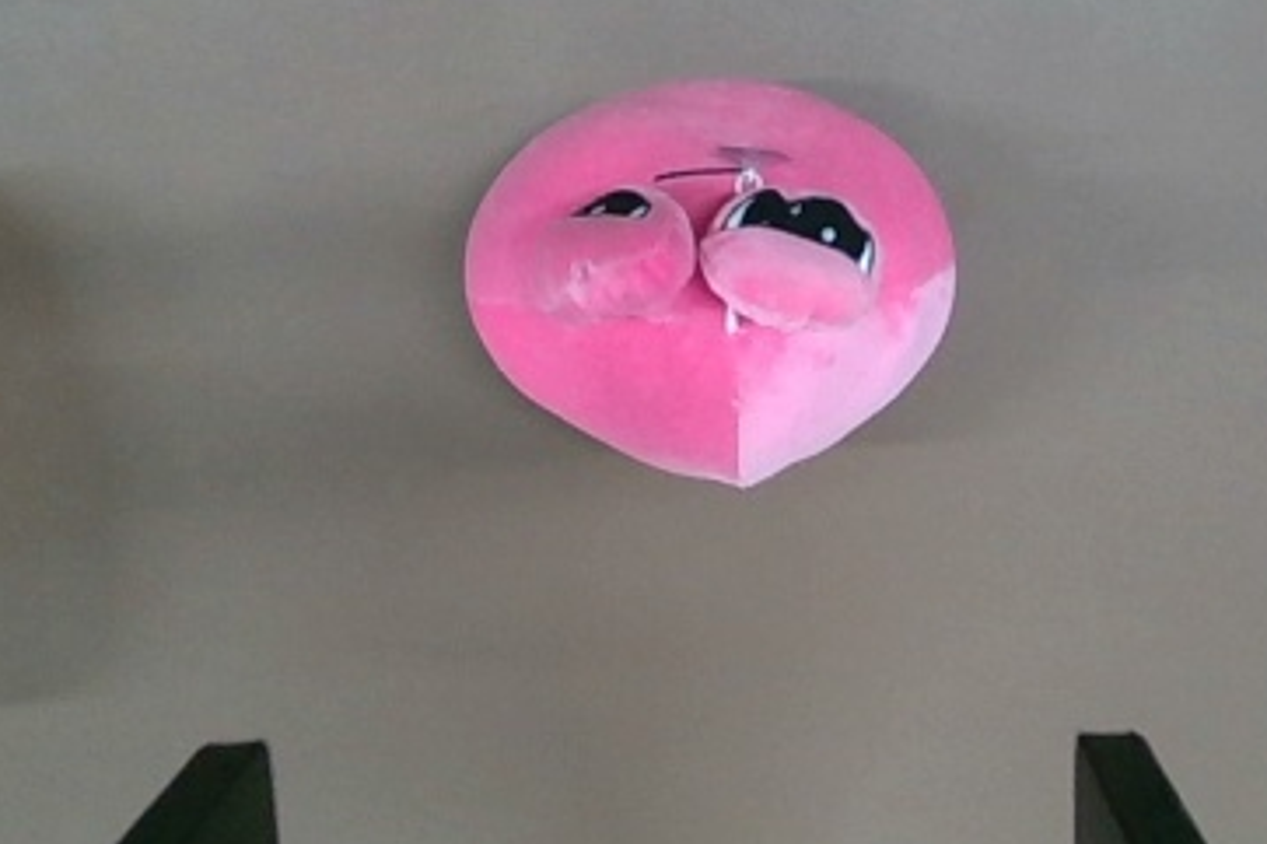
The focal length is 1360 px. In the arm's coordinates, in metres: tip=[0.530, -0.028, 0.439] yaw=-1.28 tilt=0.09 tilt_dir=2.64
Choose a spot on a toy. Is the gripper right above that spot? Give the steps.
Toy: at (708, 267)
Where the gripper would land: (777, 307)
Offset right in the picture ≈ -0.022 m
Offset up in the picture ≈ 0.011 m
Picture right, in the arm's axes = (cos(yaw), sin(yaw)) = (cos(-1.28), sin(-1.28)) = (0.287, -0.958)
Picture up, in the arm's axes = (-sin(yaw), cos(yaw)) = (0.958, 0.287)
Move = offset right × picture right + offset up × picture up = -0.022 × (0.287, -0.958) + 0.011 × (0.958, 0.287) = (0.004, 0.024) m
Goal = tip + move = (0.530, -0.028) + (0.004, 0.024) = (0.534, -0.004) m
Length of the move = √(0.004² + 0.024²) = 0.024 m
Lined up (within 0.02 m)? 0.024 ≥ 0.02, so no
